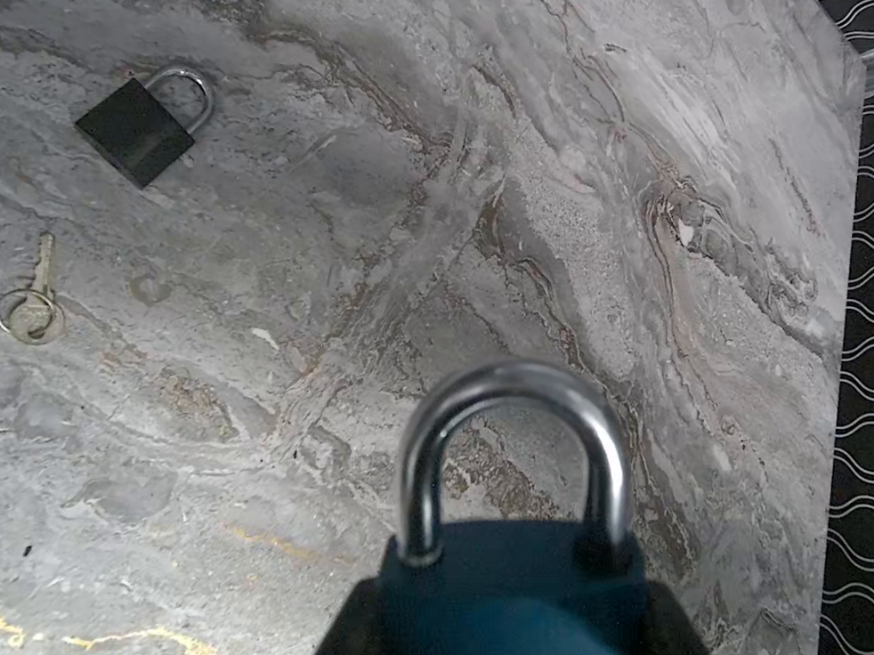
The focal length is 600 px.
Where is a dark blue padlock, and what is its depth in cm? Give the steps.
Pixel: (510, 601)
Edges: (380, 591), (642, 567)
Apparent size = sqrt((642 - 380)^2 + (591 - 567)^2) = 263 px
Physical size: about 3.7 cm
Depth = focal length * physical size / apparent size = 600 * 3.7 / 263 = 8.4 cm
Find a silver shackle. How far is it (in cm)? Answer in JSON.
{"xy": [534, 382], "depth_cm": 8.0}
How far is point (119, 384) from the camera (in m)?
0.242
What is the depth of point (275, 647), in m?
0.274
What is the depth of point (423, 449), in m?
0.085
